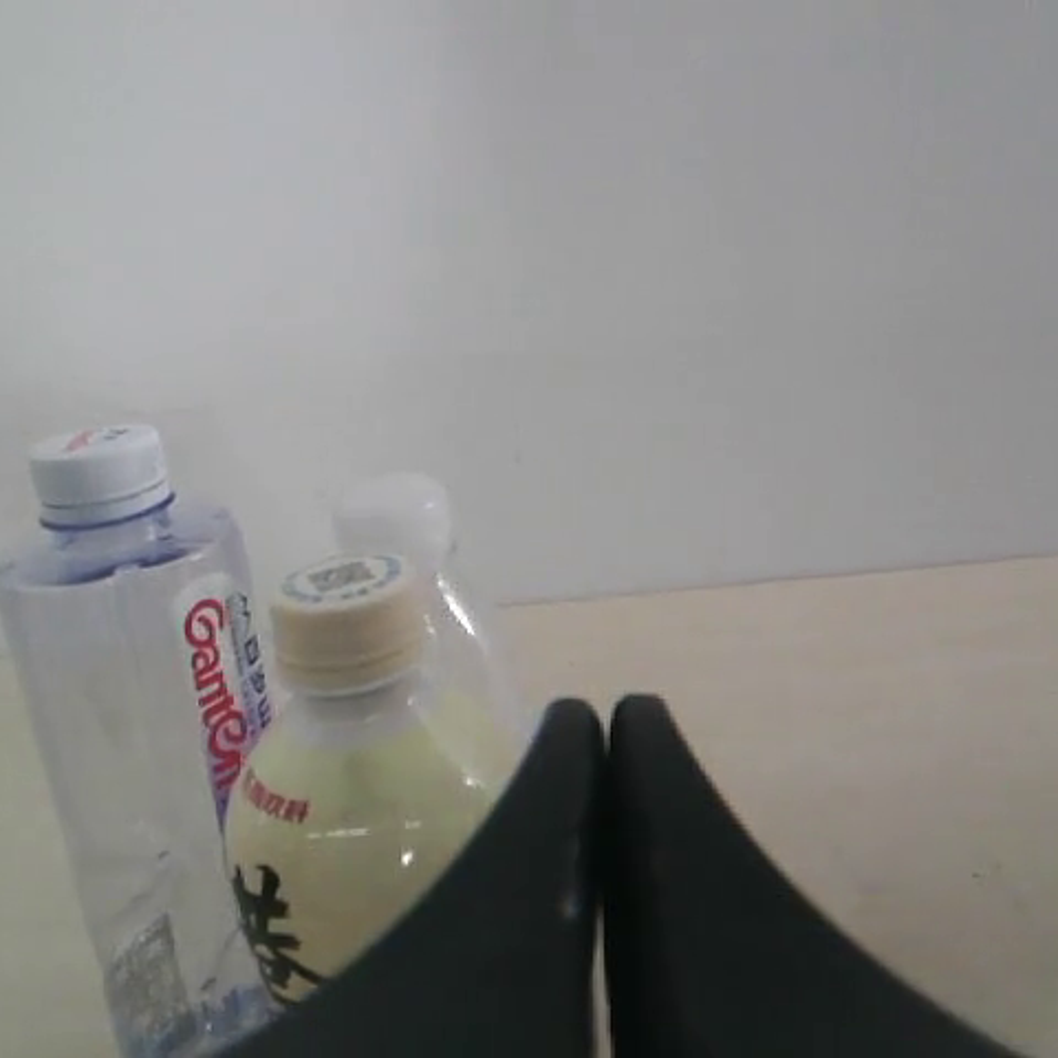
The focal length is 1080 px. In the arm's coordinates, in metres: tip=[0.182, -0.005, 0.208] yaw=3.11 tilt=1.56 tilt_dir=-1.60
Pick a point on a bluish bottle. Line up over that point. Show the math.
Bluish bottle: pixel (122, 706)
Where the gripper would land: below the image
Error right in the image: about -0.131 m
Error up in the image: about 0.141 m
Image right, in the arm's axes = (cos(yaw), sin(yaw)) = (cos(3.11), sin(3.11)) = (-1.000, 0.032)
Image up, in the arm's axes = (-sin(yaw), cos(yaw)) = (-0.032, -1.000)
Move = error right * image right + error up * image up = -0.131 * (-1.000, 0.032) + 0.141 * (-0.032, -1.000) = (0.126, -0.145) m
Target = tip + move = (0.182, -0.005) + (0.126, -0.145) = (0.308, -0.150) m
Distance to move = sqrt(0.126^2 + (-0.145)^2) = 0.192 m
Lined up to begin with (within 0.02 m)? 0.192 >= 0.02, so no
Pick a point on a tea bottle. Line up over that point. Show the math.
Tea bottle: pixel (355, 796)
Where the gripper would land: below the image
Error right in the image: about -0.055 m
Error up in the image: about 0.078 m
Image right, in the arm's axes = (cos(yaw), sin(yaw)) = (cos(3.11), sin(3.11)) = (-1.000, 0.032)
Image up, in the arm's axes = (-sin(yaw), cos(yaw)) = (-0.032, -1.000)
Move = error right * image right + error up * image up = -0.055 * (-1.000, 0.032) + 0.078 * (-0.032, -1.000) = (0.053, -0.080) m
Target = tip + move = (0.182, -0.005) + (0.053, -0.080) = (0.235, -0.085) m
Distance to move = sqrt(0.053^2 + (-0.080)^2) = 0.096 m
Lined up to begin with (within 0.02 m)? 0.096 >= 0.02, so no
